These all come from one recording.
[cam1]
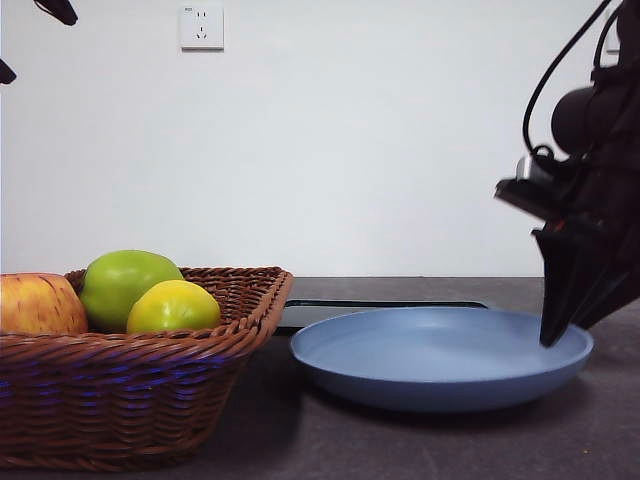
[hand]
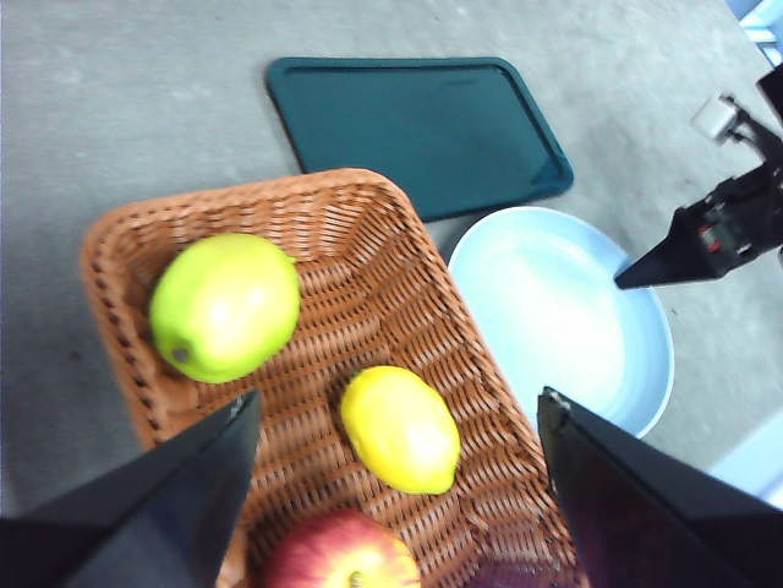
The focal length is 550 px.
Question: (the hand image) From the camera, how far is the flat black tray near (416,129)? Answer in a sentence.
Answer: The camera is 493 mm from the flat black tray near (416,129).

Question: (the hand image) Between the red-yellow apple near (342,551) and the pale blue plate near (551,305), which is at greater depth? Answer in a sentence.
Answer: The pale blue plate is more distant.

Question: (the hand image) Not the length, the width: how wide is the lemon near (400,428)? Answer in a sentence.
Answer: That'd be about 58 mm.

